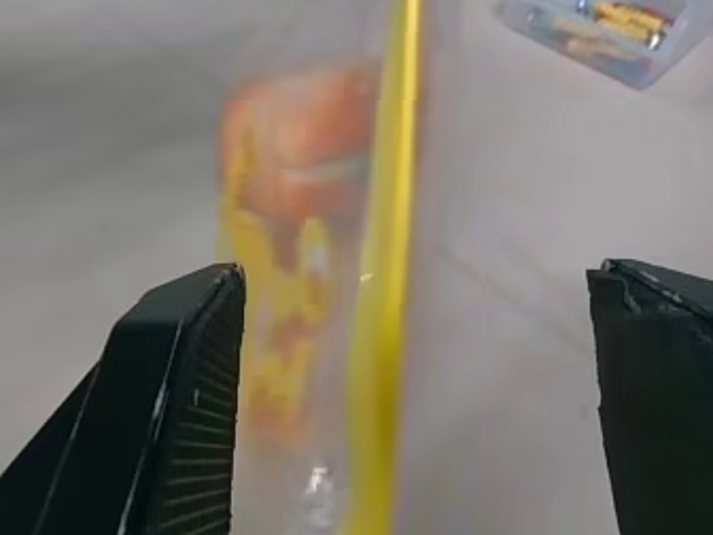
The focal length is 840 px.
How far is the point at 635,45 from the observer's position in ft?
1.387

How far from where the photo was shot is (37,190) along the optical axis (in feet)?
0.975

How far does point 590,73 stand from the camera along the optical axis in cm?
43.5

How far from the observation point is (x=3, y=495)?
6.5 cm

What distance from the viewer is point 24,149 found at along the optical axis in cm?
31.2

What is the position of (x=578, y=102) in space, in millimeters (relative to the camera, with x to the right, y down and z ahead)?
(110, -82, 412)

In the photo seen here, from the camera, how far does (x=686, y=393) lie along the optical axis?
2.97 inches

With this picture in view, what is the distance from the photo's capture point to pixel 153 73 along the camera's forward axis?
0.363 m

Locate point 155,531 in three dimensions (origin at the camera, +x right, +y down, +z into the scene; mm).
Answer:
(-15, 19, 63)

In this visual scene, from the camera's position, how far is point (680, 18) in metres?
0.472

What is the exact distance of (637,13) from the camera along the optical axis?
1.532 ft

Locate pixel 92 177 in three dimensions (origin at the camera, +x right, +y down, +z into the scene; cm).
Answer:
(-9.8, -3.3, 30.7)
